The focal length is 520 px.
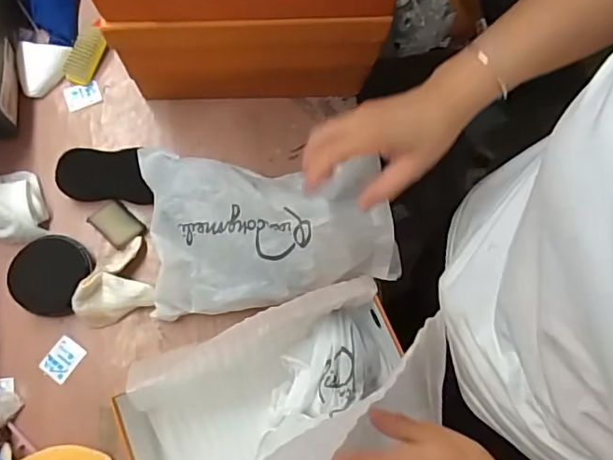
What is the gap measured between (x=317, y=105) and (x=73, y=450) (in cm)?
50.4

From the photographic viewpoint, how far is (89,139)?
658mm

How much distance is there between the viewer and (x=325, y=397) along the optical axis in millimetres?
533

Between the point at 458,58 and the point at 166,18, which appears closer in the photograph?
the point at 458,58

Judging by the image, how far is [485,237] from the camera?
1.427 feet

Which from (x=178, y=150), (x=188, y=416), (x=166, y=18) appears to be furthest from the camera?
(x=178, y=150)

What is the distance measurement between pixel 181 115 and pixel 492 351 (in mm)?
473

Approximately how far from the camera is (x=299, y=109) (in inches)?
27.05

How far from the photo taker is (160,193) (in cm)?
55.5

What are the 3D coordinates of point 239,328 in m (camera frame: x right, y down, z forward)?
(-0.069, 0.101, 0.530)

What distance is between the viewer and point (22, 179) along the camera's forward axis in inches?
24.31

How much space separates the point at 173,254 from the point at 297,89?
26.1 cm

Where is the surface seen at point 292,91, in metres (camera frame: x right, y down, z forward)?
(-0.019, -0.177, 0.669)

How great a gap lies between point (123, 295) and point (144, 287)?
2.4cm

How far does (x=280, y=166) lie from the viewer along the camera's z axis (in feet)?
2.183

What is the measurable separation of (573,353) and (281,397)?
1.063 ft

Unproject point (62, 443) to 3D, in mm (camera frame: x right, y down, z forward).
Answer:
(-269, 236, 562)

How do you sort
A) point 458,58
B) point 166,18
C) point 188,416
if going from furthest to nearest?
1. point 188,416
2. point 166,18
3. point 458,58

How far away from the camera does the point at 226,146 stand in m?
0.678

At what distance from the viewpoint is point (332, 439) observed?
0.381 m

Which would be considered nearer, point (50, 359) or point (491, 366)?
point (491, 366)

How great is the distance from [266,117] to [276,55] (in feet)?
0.432

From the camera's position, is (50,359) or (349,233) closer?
(349,233)
